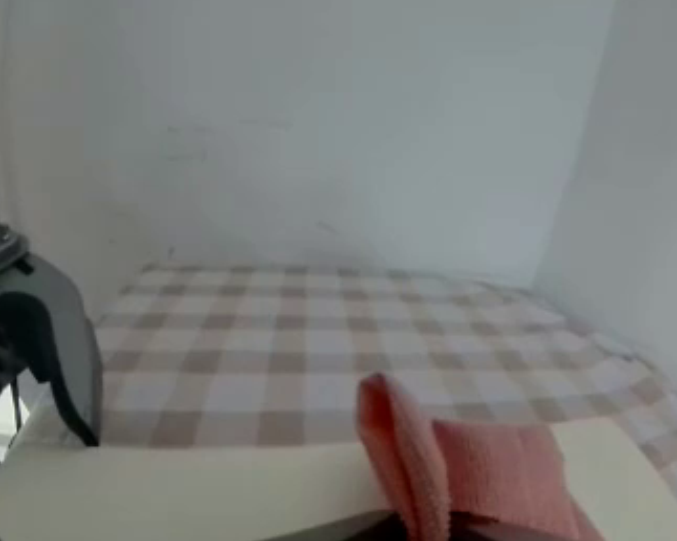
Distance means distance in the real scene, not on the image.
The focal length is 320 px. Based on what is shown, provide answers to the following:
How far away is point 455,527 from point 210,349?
0.271 m

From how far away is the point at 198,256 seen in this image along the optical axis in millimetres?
526

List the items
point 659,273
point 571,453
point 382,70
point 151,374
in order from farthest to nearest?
1. point 382,70
2. point 659,273
3. point 151,374
4. point 571,453

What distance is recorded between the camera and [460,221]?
0.527 m

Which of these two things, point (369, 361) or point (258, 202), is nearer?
point (369, 361)

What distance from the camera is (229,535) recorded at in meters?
0.090

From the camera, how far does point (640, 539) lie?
0.210ft

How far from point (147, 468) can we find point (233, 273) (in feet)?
1.167

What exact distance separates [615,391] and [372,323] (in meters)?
0.289

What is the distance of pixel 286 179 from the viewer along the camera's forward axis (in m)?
0.499

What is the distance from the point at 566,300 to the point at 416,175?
0.345 m

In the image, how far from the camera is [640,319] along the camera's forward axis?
1.036ft

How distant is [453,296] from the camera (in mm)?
433

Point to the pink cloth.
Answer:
(489, 464)

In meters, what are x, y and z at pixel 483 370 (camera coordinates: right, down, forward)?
(0.140, 0.095, 0.276)

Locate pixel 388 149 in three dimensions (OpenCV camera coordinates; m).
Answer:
(0.071, -0.186, 0.488)

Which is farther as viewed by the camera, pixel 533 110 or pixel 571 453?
pixel 533 110

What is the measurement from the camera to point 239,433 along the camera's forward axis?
0.203 metres
